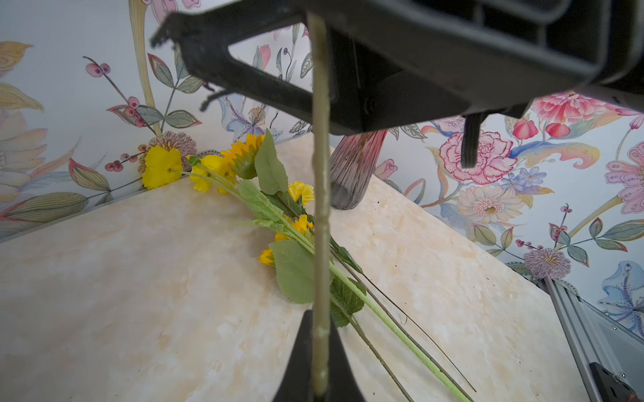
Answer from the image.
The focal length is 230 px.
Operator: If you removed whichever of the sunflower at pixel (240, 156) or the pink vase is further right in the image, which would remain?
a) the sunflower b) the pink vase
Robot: a
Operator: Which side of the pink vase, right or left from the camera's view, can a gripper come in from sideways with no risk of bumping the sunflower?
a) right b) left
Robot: a
